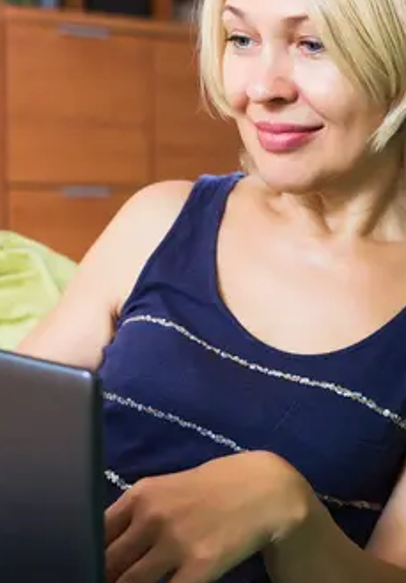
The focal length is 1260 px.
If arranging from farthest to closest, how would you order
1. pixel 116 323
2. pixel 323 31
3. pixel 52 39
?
pixel 52 39, pixel 116 323, pixel 323 31

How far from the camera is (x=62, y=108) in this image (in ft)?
11.6

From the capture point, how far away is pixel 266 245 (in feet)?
3.79

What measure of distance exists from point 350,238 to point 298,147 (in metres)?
0.12

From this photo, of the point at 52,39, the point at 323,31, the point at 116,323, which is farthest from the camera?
the point at 52,39

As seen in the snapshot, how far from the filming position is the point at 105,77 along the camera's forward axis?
3.62m

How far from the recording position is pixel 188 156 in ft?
12.5

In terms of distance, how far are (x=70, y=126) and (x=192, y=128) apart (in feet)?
1.40

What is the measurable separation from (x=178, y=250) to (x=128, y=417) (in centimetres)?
18

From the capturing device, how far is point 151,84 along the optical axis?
3.72 m

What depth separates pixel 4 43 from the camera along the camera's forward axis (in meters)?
3.43

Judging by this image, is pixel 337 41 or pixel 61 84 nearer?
pixel 337 41

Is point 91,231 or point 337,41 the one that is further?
point 91,231

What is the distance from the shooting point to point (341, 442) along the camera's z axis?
1.01 meters

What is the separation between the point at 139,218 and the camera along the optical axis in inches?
47.6

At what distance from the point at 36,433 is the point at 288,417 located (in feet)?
1.40

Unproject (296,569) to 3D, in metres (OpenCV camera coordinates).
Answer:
(0.06, 0.19, 0.86)

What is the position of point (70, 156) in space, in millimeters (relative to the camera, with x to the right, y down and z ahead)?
(-372, -376, 3553)

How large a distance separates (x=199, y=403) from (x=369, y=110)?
0.28 metres

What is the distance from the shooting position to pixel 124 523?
0.81 meters

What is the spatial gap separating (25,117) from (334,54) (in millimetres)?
2543

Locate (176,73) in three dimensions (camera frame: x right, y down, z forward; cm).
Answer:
(-8, -64, 376)
